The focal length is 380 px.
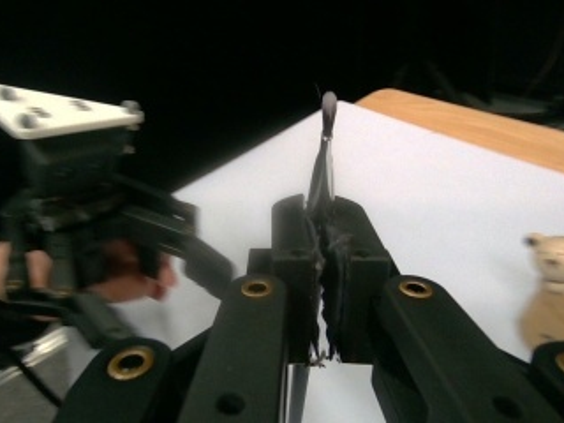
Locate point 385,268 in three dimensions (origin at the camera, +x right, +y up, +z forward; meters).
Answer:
(0.020, -0.011, 0.074)

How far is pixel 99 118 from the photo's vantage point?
0.690ft

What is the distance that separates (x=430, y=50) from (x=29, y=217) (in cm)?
154.8

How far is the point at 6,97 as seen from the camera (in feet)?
0.644

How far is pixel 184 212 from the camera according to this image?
236 millimetres

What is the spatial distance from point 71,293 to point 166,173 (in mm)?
935

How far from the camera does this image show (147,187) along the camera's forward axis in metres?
0.251

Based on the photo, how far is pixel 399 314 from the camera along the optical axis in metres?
0.064

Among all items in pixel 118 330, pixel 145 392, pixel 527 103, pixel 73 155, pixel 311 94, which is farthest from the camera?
pixel 527 103

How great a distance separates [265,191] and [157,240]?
288mm

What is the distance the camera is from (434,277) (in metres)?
0.332

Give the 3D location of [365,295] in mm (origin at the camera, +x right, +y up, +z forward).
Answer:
(16, -17, 76)

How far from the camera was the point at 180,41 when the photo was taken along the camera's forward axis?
958mm

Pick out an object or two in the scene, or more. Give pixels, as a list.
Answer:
- stick (326, 150)

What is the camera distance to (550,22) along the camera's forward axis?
121.9cm

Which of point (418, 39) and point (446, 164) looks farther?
point (418, 39)

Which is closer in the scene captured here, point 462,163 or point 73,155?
point 73,155

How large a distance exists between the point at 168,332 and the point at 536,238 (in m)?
0.313
